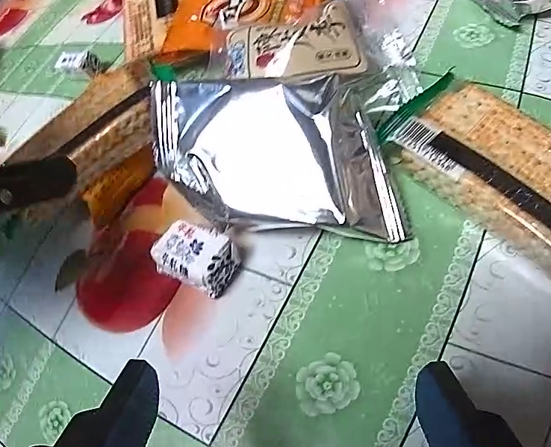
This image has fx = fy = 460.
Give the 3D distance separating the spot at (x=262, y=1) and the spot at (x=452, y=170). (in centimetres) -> I get 16 cm.
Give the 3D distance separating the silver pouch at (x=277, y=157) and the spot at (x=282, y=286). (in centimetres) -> I get 5 cm.
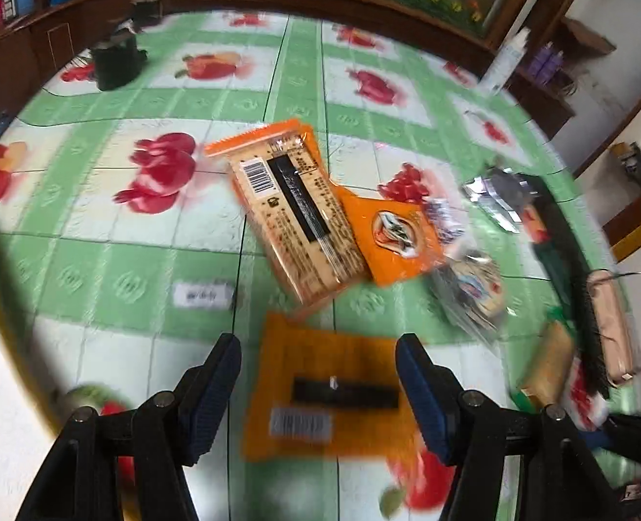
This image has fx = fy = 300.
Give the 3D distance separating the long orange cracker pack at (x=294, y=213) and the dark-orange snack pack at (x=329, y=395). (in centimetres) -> I get 10 cm.
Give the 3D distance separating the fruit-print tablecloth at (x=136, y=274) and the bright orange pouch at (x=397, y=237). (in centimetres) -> I get 17 cm.
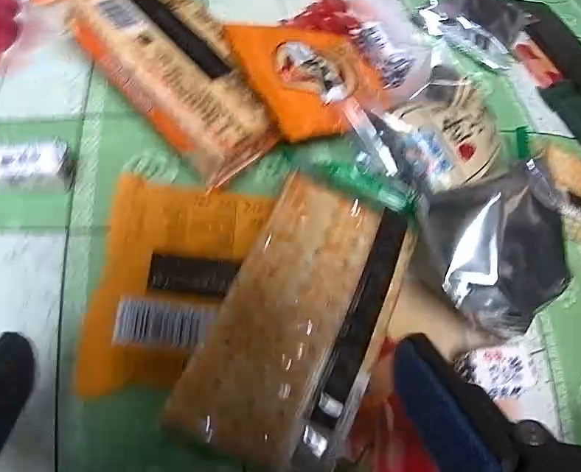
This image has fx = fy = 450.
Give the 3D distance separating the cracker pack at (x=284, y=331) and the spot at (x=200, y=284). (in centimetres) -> I get 3 cm.
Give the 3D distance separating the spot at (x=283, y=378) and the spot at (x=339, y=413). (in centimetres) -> I get 2 cm.
